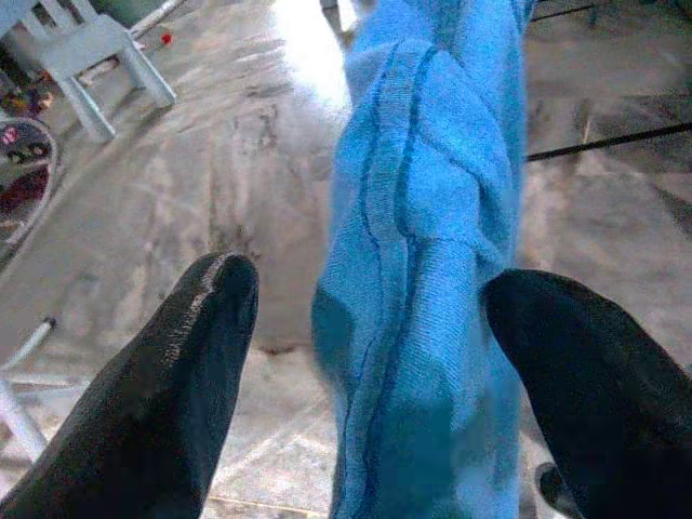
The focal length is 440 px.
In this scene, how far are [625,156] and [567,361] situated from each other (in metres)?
1.184

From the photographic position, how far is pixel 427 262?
3.30 inches

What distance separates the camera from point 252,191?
1215 mm

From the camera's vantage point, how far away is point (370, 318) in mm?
86

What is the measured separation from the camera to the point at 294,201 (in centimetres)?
116.2

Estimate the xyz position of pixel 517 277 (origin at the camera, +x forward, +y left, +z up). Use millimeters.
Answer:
(95, -36, -4)

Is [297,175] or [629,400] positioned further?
[297,175]

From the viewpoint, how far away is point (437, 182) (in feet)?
0.297

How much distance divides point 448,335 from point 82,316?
1181 millimetres

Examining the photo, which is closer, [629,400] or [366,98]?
[629,400]

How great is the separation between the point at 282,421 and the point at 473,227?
0.806 meters

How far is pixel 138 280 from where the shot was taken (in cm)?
108.8

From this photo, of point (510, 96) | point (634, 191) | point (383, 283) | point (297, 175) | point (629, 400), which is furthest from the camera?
point (297, 175)

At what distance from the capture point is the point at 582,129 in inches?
44.48

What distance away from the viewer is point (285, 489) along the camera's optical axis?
29.58 inches

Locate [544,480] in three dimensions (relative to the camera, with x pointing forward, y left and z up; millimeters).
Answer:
(686, -306, -350)

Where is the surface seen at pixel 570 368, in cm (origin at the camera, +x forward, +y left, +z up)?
(7.4, -3.7, -1.9)

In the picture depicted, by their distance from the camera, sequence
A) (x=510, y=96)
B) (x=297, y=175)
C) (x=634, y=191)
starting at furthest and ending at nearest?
(x=297, y=175) > (x=634, y=191) > (x=510, y=96)

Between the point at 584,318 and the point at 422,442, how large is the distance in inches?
1.37

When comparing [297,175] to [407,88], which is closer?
[407,88]

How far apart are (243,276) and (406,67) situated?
0.190ft

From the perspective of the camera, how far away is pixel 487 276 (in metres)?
0.102

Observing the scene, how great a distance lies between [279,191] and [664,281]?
35.64 inches
